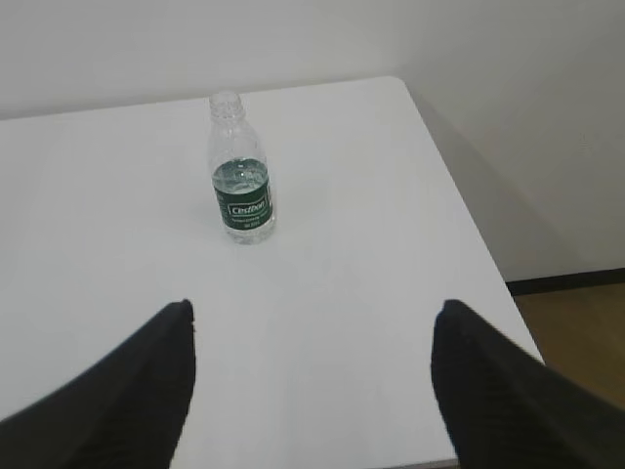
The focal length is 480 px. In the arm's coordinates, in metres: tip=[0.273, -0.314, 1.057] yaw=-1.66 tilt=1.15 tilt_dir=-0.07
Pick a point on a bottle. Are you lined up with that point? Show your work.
Bottle: at (239, 171)
Spot straight below the gripper: below the image
Error right in the image ≈ -0.072 m
Error up in the image ≈ 0.281 m
Image right, in the arm's axes = (cos(yaw), sin(yaw)) = (cos(-1.66), sin(-1.66)) = (-0.089, -0.996)
Image up, in the arm's axes = (-sin(yaw), cos(yaw)) = (0.996, -0.089)
Move = error right * image right + error up * image up = -0.072 * (-0.089, -0.996) + 0.281 * (0.996, -0.089) = (0.286, 0.047) m
New position = tip + move = (0.273, -0.314) + (0.286, 0.047) = (0.559, -0.267) m
Distance to move = sqrt(0.286^2 + 0.047^2) = 0.290 m
Lined up (within 0.02 m)? 0.290 >= 0.02, so no
